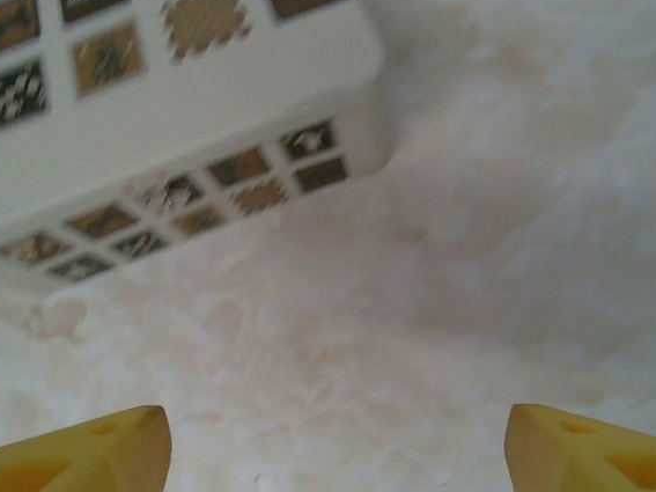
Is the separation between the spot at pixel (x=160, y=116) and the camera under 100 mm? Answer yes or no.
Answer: no
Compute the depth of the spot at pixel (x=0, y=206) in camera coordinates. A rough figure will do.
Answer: 203 mm
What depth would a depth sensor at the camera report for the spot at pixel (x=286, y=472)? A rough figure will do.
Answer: 225 mm
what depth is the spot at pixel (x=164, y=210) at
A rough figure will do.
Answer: 236 mm
